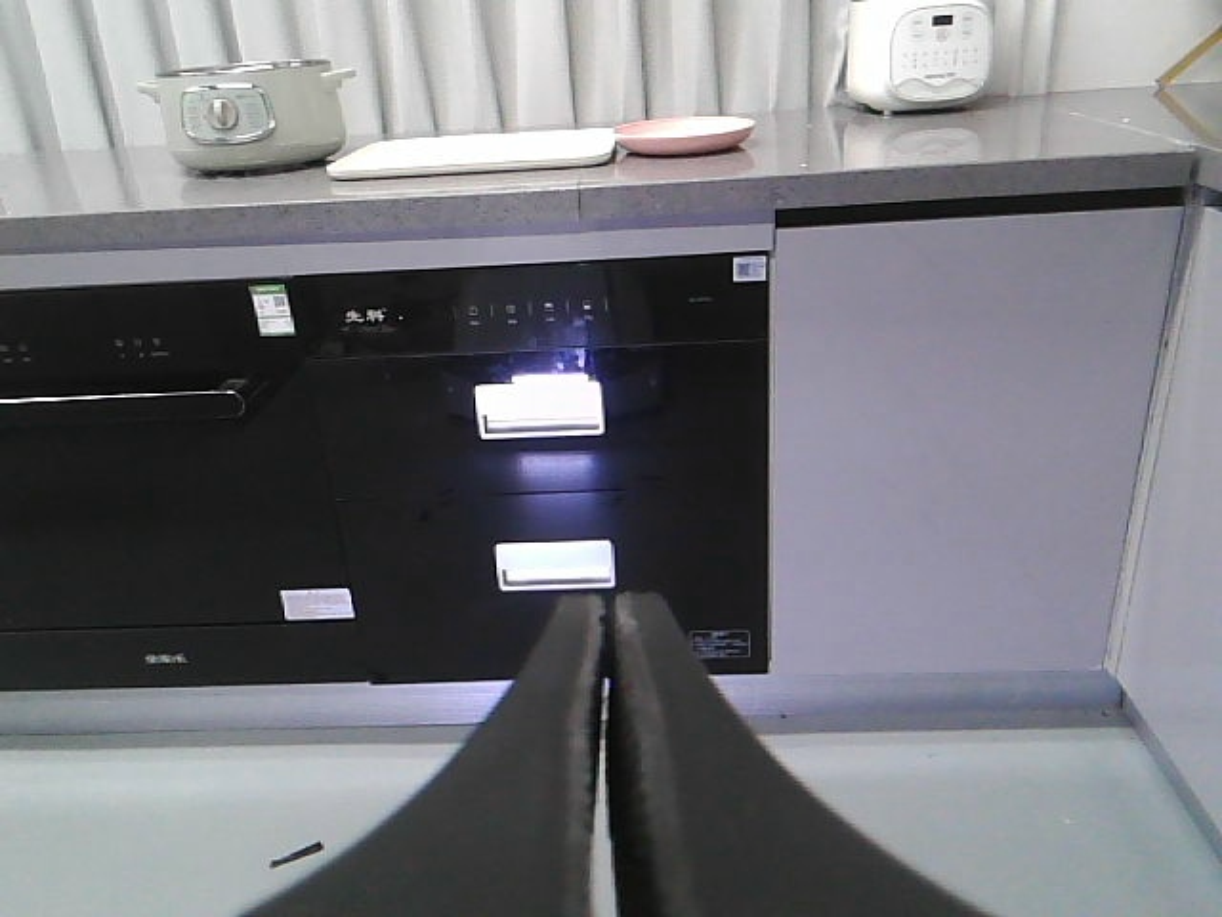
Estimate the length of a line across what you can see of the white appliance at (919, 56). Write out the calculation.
Real span ≈ 21.1 cm
Edge pixels: (848, 56), (991, 56)
Span in the image = 991 - 848 = 143 px
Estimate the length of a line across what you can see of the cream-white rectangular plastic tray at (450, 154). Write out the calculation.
Real span ≈ 37.9 cm
Edge pixels: (334, 161), (614, 145)
Span in the image = sqrt((614 - 334)^2 + (161 - 145)^2) = 280 px
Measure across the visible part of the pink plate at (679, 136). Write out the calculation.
Real span ≈ 17.3 cm
Edge pixels: (615, 136), (747, 136)
Span in the image = 747 - 615 = 132 px
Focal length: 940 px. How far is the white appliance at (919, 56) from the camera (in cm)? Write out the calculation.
Distance = focal length * real span / span in the image = 940 * 21.1 / 143 = 138.7 cm
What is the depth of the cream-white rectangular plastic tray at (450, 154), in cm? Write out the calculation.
Distance = focal length * real span / span in the image = 940 * 37.9 / 280 = 127.2 cm
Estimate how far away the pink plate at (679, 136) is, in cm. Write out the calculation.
Distance = focal length * real span / span in the image = 940 * 17.3 / 132 = 123.2 cm
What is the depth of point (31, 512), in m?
1.305
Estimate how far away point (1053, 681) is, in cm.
136.4
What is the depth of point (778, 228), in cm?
110.4
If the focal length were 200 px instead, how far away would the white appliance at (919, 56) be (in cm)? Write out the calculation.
Distance = focal length * real span / span in the image = 200 * 21.1 / 143 = 29.5 cm
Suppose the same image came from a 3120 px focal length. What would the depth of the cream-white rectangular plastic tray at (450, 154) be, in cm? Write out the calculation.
Distance = focal length * real span / span in the image = 3120 * 37.9 / 280 = 422.3 cm
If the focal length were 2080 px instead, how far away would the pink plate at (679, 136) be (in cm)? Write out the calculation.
Distance = focal length * real span / span in the image = 2080 * 17.3 / 132 = 272.6 cm
